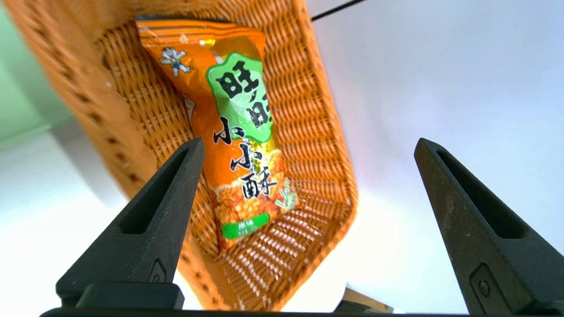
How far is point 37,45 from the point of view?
0.132 m

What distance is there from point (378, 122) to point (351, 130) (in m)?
0.033

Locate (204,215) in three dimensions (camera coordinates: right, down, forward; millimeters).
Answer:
(-78, 54, 279)

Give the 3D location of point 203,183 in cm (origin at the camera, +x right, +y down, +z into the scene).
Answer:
(-7.7, 2.2, 27.4)

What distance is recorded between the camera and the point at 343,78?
0.272 m

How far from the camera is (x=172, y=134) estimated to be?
25.4 cm

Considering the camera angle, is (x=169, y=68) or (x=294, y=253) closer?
(x=169, y=68)

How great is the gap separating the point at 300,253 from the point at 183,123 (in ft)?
0.551

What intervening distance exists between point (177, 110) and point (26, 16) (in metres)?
0.130

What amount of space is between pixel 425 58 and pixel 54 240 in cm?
30.8

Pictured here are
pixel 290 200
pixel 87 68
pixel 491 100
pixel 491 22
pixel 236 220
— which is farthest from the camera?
pixel 290 200

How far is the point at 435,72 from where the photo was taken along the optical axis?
21.8 centimetres

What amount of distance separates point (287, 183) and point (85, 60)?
0.183 metres

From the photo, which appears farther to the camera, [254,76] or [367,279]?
[367,279]

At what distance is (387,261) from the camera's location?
37.5 centimetres

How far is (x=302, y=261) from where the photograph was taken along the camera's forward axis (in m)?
0.278

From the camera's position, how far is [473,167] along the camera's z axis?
0.237 m

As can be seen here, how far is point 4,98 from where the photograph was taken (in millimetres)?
185

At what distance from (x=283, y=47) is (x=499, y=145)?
19.8cm

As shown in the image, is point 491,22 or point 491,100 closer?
point 491,22

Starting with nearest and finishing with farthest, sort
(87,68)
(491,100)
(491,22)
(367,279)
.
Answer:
(87,68), (491,22), (491,100), (367,279)

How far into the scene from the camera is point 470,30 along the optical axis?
18.9 cm

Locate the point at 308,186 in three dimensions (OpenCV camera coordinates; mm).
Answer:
(29, 31, 336)
